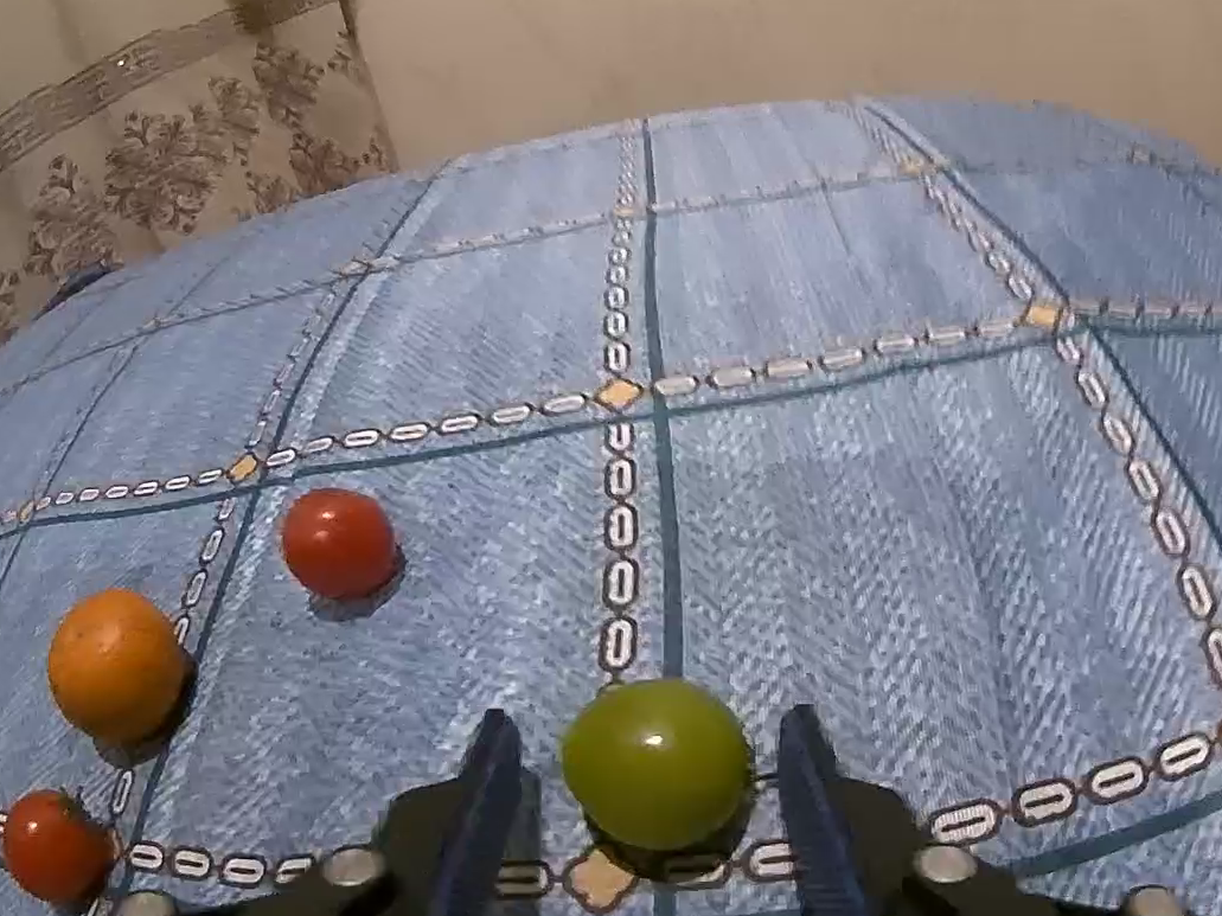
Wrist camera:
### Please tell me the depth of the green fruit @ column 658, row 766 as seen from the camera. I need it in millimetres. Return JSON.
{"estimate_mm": 104}

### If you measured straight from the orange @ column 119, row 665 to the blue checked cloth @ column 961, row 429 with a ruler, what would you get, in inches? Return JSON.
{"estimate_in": 8}

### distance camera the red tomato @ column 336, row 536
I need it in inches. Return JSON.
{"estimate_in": 6}

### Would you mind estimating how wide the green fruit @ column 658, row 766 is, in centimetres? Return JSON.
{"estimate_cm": 3}

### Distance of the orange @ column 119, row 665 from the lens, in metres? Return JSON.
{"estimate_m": 0.14}

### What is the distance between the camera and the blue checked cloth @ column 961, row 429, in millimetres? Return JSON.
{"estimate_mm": 168}

